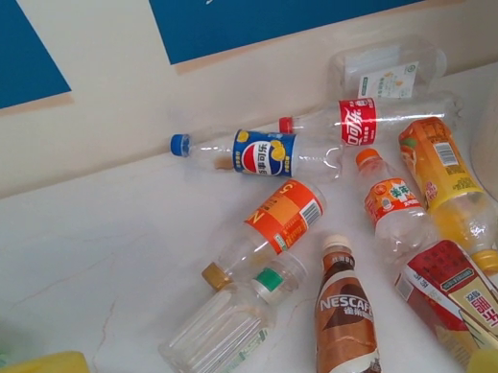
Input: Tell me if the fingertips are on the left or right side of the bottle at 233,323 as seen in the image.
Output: Right.
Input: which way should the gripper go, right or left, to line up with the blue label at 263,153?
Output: Left.
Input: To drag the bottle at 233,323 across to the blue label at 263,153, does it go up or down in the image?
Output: Up.
